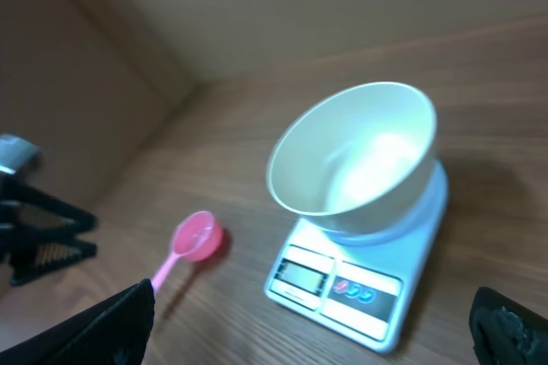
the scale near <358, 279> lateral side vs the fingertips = right
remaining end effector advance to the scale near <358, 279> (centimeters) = 16.9
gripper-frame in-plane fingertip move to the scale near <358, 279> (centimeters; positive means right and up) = [4.1, -13.8]
